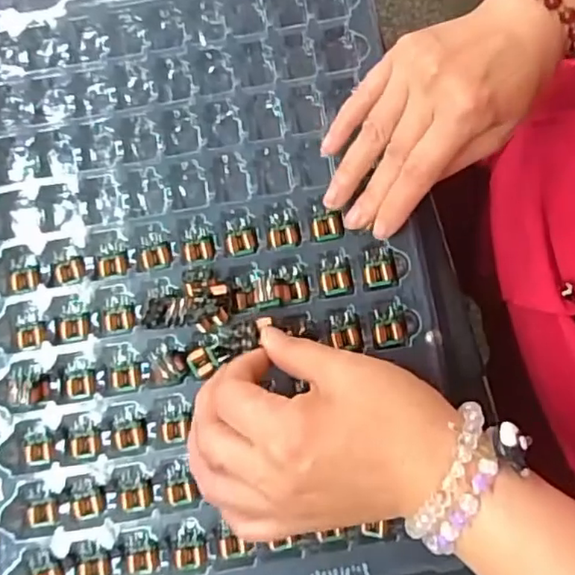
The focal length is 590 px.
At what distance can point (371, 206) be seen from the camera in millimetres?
305

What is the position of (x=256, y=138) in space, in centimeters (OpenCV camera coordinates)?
(-1.6, -8.5, 33.4)

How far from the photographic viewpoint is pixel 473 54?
10.57 inches

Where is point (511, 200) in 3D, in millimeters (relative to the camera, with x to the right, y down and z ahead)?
(131, -51, 330)

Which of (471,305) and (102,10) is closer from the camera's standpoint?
(102,10)

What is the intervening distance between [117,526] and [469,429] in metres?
0.187

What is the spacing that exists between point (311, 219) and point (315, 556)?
0.171 metres

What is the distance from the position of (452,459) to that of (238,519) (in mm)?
100

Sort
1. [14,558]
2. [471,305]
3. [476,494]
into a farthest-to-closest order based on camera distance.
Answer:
[471,305] > [14,558] > [476,494]

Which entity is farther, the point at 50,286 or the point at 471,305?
the point at 471,305

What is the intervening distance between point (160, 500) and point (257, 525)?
0.229 feet

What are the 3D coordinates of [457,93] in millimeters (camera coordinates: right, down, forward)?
(79, -90, 260)

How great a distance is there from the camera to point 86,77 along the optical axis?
0.343 m

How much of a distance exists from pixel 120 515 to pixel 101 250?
0.138 metres

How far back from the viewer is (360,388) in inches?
10.00

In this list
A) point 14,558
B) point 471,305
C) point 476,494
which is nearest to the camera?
point 476,494

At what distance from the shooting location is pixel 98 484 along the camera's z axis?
1.065 ft

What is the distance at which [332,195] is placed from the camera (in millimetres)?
309

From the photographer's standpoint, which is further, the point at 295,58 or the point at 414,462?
the point at 295,58

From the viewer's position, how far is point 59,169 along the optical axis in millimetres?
345

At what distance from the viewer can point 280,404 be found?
254 millimetres

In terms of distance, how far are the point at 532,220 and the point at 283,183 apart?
14.1 cm

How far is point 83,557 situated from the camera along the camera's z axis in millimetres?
324
